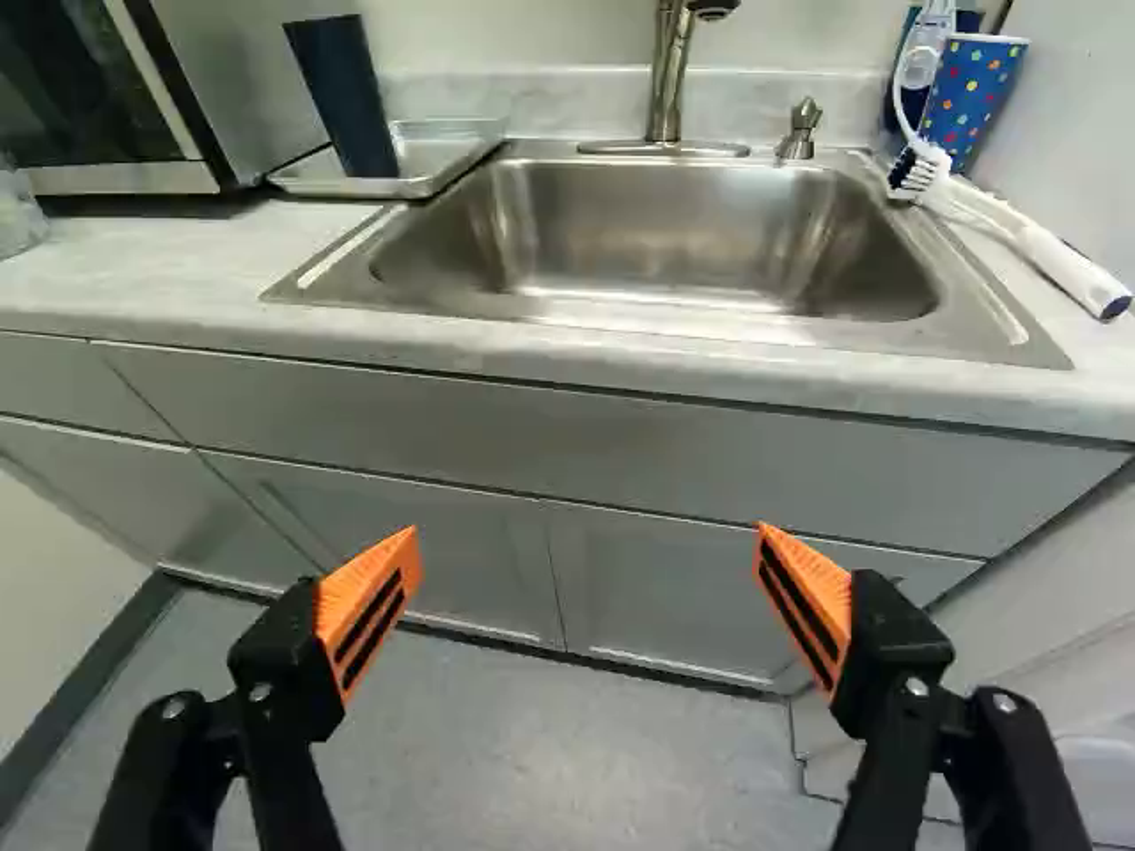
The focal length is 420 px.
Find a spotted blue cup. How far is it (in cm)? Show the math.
Position in the image: (972, 93)
Edges: (933, 86), (1001, 109)
Span in the image = sqrt((1001 - 933)^2 + (109 - 86)^2) = 72 px
Real span ≈ 8.8 cm
Depth = focal length * real span / span in the image = 420 * 8.8 / 72 = 51.3 cm
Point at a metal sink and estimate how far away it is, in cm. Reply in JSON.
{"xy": [665, 238], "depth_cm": 68.4}
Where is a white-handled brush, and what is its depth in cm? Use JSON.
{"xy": [1048, 257], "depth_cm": 35.3}
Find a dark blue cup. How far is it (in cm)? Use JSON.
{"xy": [341, 100], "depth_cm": 49.9}
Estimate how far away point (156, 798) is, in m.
0.08
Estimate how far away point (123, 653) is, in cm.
96.2
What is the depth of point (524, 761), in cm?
83.7
